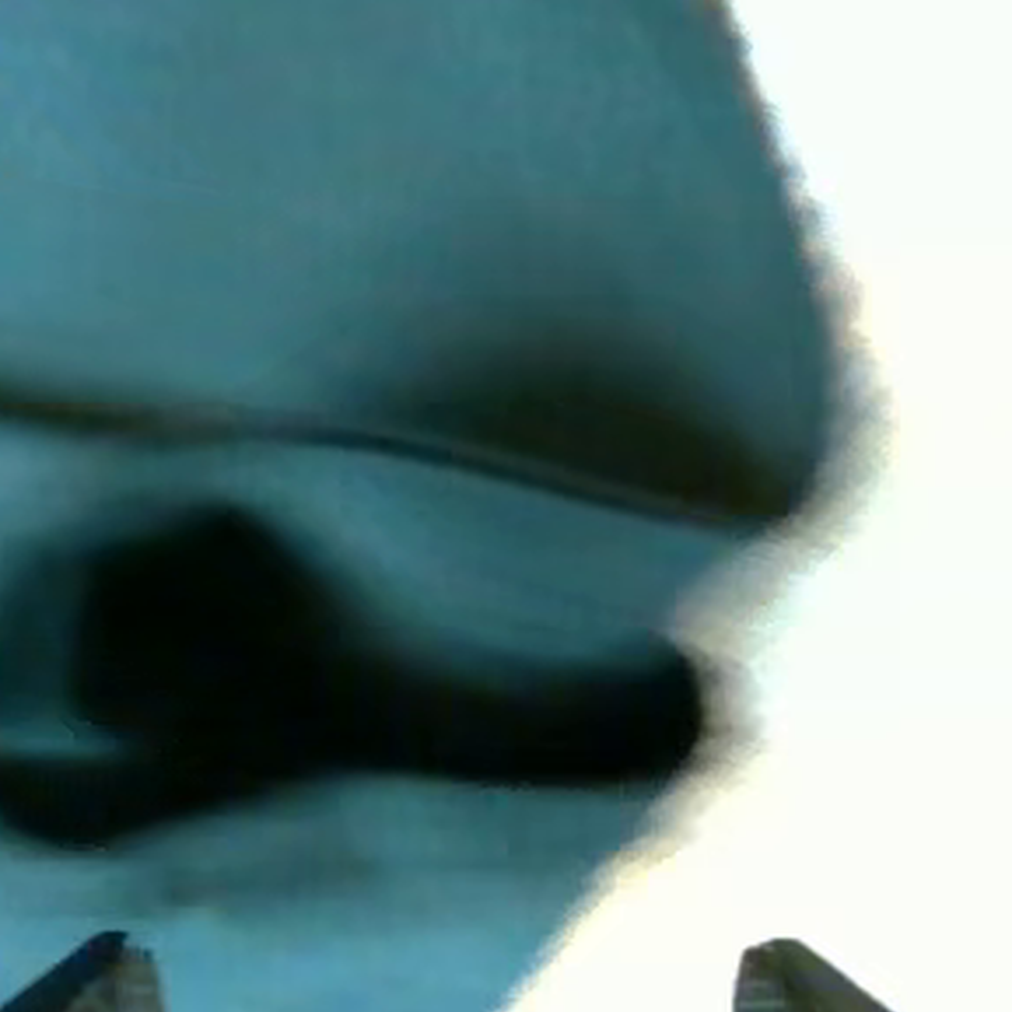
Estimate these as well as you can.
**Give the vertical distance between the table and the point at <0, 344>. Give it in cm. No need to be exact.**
It's 0 cm up.

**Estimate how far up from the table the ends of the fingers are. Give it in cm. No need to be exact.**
The tips are 7 cm up.

